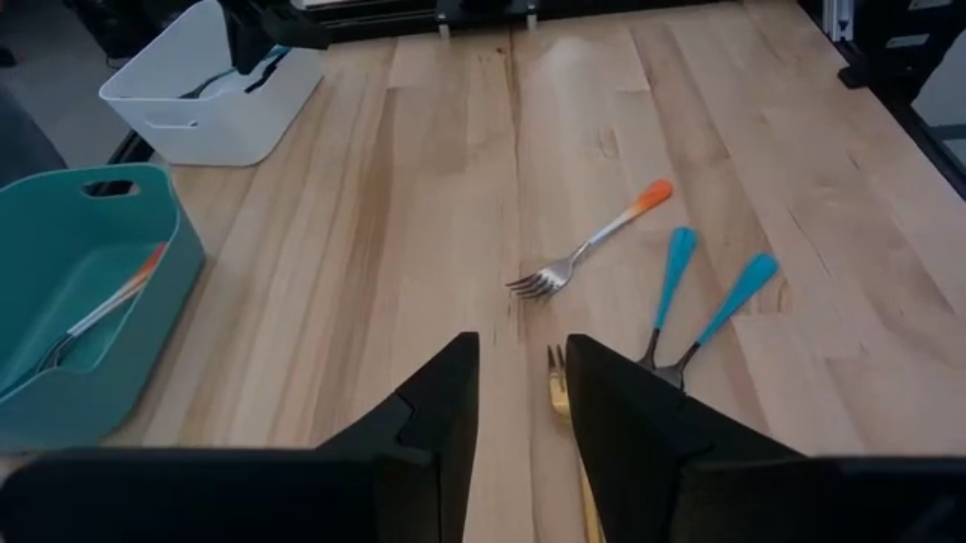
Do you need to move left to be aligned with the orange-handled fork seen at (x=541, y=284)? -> No
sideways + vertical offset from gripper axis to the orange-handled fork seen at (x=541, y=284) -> Right by 2.9 cm, down by 7.2 cm
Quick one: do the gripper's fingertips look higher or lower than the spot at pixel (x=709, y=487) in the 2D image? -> Higher
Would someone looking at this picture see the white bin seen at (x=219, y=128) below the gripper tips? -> No
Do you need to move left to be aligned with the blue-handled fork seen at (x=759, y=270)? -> No
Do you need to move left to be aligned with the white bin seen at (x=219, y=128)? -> Yes
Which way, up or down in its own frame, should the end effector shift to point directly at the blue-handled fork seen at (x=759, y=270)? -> Down
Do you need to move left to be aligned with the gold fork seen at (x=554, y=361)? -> No
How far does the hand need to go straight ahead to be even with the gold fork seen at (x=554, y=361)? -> Approx. 18.5 cm
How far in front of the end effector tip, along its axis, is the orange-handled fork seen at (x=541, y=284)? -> Approx. 23.7 cm
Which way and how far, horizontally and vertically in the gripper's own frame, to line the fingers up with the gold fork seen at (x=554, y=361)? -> Right by 3.4 cm, down by 10.6 cm
